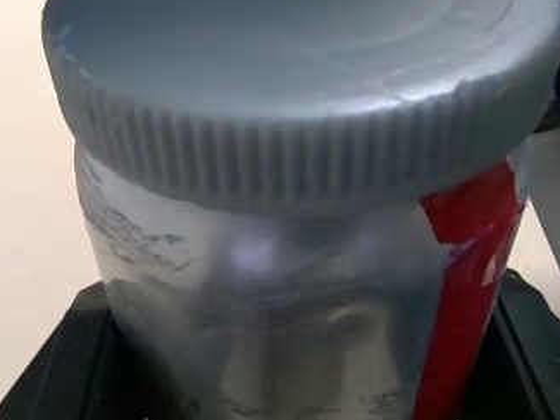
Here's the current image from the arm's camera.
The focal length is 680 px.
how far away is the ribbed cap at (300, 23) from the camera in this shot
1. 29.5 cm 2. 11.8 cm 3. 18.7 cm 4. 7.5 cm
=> 4. 7.5 cm
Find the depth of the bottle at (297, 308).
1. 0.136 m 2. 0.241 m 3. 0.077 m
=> 3. 0.077 m
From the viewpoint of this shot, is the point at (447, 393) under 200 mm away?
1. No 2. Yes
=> 2. Yes
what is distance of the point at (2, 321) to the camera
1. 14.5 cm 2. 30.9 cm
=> 2. 30.9 cm
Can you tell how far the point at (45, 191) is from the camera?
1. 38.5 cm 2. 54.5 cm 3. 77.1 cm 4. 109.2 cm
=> 1. 38.5 cm
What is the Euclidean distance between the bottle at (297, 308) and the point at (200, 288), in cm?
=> 1.2 cm
